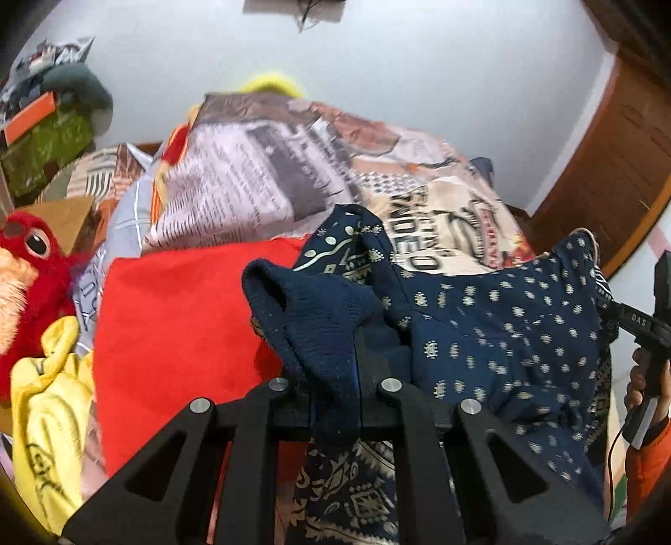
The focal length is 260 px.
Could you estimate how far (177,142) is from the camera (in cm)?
29.9

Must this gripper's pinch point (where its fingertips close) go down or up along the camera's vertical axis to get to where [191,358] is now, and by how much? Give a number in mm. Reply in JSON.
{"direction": "down", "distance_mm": 34}

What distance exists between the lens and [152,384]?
0.15m

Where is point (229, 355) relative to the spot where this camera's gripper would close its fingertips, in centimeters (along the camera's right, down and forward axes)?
(-8.2, 3.1, 5.0)

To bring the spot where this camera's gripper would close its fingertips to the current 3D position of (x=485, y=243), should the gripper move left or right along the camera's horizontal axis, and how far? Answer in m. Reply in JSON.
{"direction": "right", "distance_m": 0.263}

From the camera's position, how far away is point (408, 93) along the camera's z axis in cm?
100.5

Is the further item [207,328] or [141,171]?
[141,171]

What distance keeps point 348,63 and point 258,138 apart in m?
0.93

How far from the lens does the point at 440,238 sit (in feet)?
1.17

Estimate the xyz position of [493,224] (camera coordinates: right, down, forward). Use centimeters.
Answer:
(30.5, -8.9, 42.4)

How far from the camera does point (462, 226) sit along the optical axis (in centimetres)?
38.0

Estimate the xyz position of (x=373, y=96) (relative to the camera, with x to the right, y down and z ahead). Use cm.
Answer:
(17.9, -83.2, 101.4)

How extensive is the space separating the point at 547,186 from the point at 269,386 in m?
2.38

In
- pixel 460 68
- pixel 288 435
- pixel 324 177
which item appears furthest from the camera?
pixel 460 68

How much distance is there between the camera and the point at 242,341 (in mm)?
187

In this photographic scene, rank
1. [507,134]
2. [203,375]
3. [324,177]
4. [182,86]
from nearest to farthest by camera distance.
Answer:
[203,375] < [324,177] < [182,86] < [507,134]

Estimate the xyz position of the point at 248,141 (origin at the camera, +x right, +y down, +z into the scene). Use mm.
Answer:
(-121, -179, 308)

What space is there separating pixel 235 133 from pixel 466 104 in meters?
1.34

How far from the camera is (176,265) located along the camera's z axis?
0.670 feet

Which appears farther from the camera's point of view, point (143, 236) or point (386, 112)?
point (386, 112)

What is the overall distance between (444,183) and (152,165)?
0.49 metres

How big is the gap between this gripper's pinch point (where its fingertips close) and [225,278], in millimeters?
125

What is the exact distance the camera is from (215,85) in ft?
2.73

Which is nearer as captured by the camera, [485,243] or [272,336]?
[272,336]

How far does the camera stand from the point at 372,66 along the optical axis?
0.89 m

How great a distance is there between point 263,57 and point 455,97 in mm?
969
